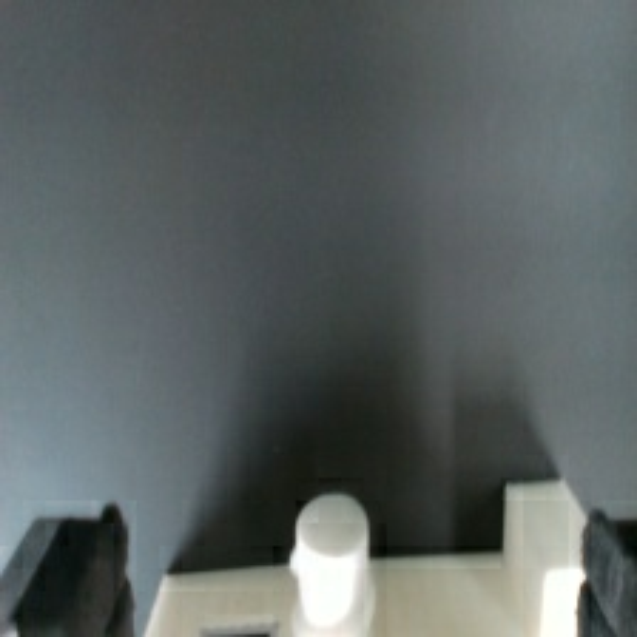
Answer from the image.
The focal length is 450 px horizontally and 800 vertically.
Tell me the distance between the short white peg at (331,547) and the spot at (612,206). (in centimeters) Close to 10.6 cm.
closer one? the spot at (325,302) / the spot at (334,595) The spot at (334,595), by the look of it.
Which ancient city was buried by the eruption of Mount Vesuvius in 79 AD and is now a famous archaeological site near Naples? The city was Pompeii.
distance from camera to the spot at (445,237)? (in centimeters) That's 14.3 cm.
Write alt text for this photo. A pale object with a rounded white post sits at the bottom of the view, between two dark gripper fingers and against a plain grey surface.
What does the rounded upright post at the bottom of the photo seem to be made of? White plastic
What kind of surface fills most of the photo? A plain, dark grey surface
